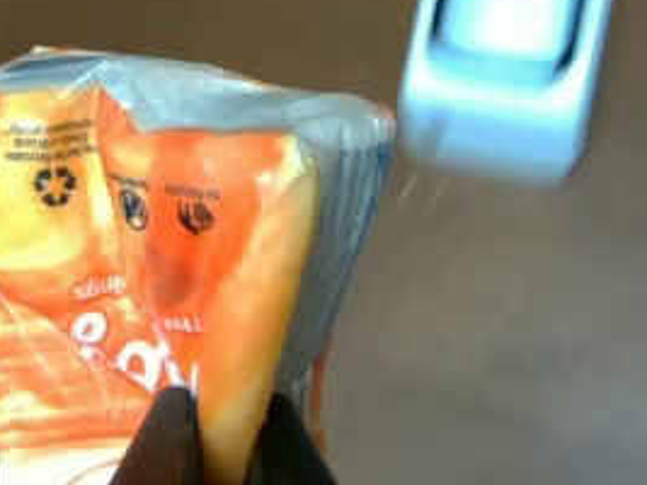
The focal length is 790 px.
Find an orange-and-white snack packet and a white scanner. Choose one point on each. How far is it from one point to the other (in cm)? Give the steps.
Orange-and-white snack packet: at (219, 187), depth ≈ 8.6 cm
White scanner: at (510, 37), depth ≈ 38.6 cm
Offset across the image ≈ 14.8 cm
Depth offset = 38.6 − 8.6 = 30.0 cm
Distance = √(offset across the image² + depth offset²) = √(14.8² + 30.0²) = 33.5 cm
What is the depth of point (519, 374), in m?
0.387
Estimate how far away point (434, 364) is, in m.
0.402
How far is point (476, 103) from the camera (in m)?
0.389
